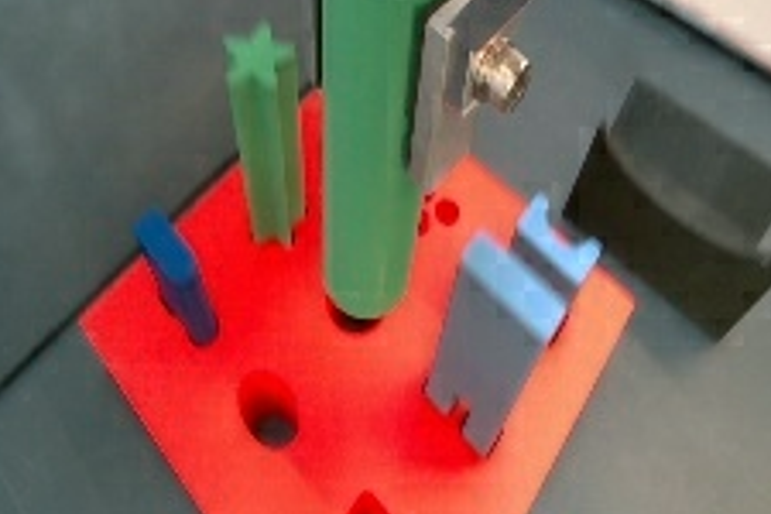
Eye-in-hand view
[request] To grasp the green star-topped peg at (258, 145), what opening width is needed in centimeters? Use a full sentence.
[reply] Side to side, the width of the green star-topped peg at (258, 145) is about 3.3 cm.
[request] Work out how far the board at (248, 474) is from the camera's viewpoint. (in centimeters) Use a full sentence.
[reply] The board at (248, 474) appears at a camera distance of 26.7 cm.
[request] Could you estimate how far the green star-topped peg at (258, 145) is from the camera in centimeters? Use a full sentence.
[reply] From the look of it, the green star-topped peg at (258, 145) is 28.1 cm from the camera.
